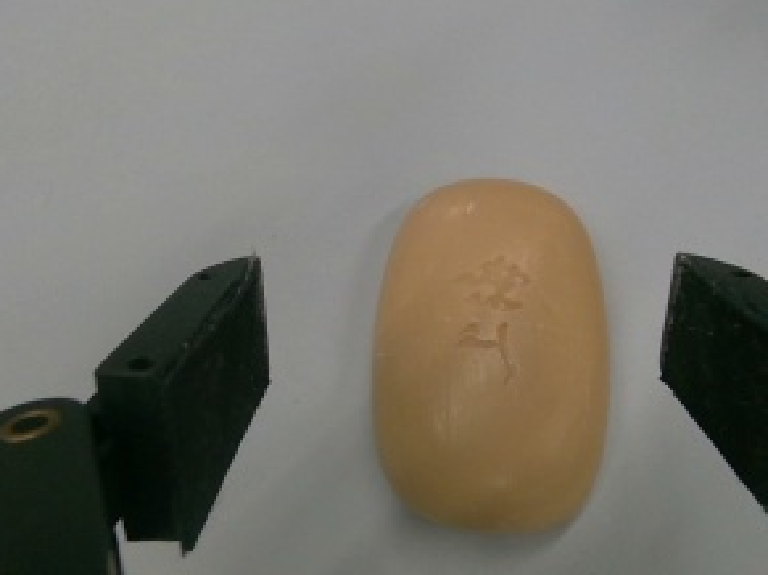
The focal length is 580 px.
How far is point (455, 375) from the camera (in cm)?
13.1
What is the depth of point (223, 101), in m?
0.204
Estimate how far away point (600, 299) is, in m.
0.144
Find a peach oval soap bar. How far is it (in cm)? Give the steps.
Location: (492, 349)
Opposite edges: (490, 180), (490, 531)
Size in pixels = 531 - 180 = 351 px
True size ≈ 8.7 cm
Depth = focal length × true size / size in pixels = 580 × 8.7 / 351 = 14.4 cm
